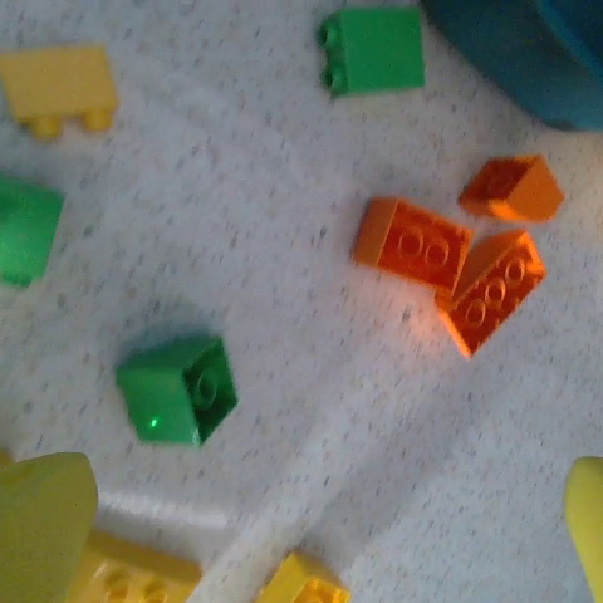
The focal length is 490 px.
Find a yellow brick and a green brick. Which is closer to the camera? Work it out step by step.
Yellow brick: at (55, 84), depth ~ 14.9 cm
Green brick: at (176, 390), depth ~ 17.0 cm
Depths: 14.9 < 17.0
Answer: yellow brick
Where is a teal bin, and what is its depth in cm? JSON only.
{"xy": [573, 57], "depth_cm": 17.8}
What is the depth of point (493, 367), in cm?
28.6
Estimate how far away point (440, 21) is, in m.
0.215
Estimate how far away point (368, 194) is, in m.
0.225
